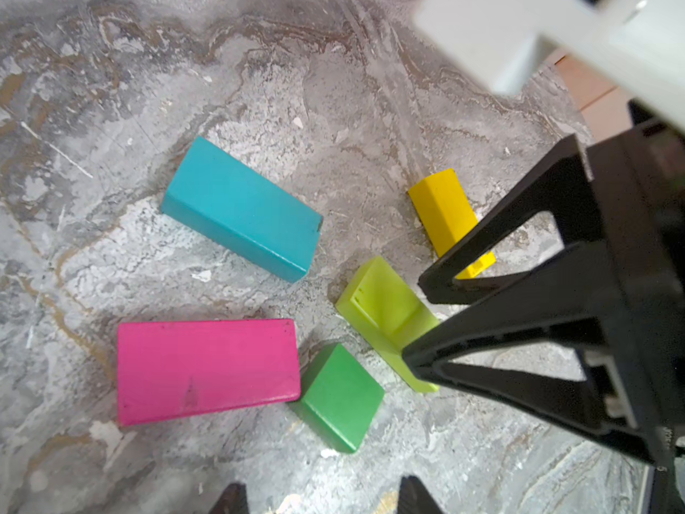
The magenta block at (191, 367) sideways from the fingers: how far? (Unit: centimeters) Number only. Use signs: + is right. -4.1
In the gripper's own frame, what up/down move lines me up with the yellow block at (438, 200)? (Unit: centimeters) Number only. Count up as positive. 3.7
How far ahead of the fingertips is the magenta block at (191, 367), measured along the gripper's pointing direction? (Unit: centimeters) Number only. 2.8
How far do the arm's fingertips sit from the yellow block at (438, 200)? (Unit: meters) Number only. 0.158
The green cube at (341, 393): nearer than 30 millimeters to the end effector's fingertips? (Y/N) N
